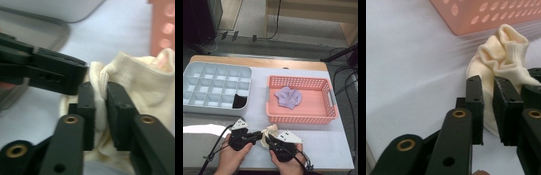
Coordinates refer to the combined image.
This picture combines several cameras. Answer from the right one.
Question: In terms of distance to the camera, which is greater: the cream sock near (x=500, y=59) or point (x=537, y=105)?
Answer: the cream sock near (x=500, y=59)

Question: From the camera's point of view, which is nearer: point (x=429, y=143) or point (x=406, y=55)?
Answer: point (x=429, y=143)

Question: Could you check if point (x=465, y=64) is closer to the camera than 26 centimetres?
Answer: yes

Question: Does point (x=475, y=22) appear closer to the camera than point (x=401, y=73) in this picture?
Answer: no

Question: What is the depth value of point (x=405, y=68)? A rough figure will do. Write numbers in words.
Answer: twelve centimetres

Question: Estimate the real-world distance between the cream sock near (x=500, y=59) and point (x=401, y=73). A rough figure will do. Write numbers in words.
Answer: seven centimetres

